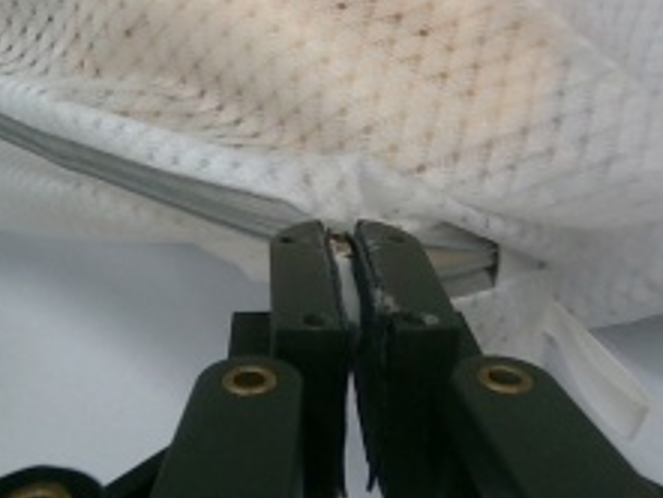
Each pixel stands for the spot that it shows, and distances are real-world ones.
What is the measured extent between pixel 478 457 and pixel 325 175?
86 mm

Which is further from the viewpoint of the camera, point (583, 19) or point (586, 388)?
point (583, 19)

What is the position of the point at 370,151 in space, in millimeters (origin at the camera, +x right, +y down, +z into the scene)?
(8, -22, 145)

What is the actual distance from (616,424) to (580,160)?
0.252ft

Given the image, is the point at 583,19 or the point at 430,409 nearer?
the point at 430,409

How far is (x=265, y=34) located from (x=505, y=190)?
6.9 cm

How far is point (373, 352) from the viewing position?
83 millimetres

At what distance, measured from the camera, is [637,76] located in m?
0.22

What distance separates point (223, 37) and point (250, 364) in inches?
4.33

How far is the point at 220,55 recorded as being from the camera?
162mm

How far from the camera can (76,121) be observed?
0.16m

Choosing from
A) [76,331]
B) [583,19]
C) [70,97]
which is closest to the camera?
[70,97]

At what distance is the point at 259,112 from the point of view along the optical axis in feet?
0.53

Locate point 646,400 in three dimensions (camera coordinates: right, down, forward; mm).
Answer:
(82, 39, 172)

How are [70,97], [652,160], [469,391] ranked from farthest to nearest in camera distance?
[70,97]
[652,160]
[469,391]

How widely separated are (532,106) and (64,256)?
8.31 inches

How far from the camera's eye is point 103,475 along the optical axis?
224mm

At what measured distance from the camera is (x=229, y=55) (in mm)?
161

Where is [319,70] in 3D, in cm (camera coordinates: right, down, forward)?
(-0.3, -4.2, 15.5)

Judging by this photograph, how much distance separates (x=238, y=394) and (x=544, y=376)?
0.03 meters

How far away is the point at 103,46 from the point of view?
0.580ft

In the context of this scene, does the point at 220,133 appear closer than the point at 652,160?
No

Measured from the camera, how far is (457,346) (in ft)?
0.26
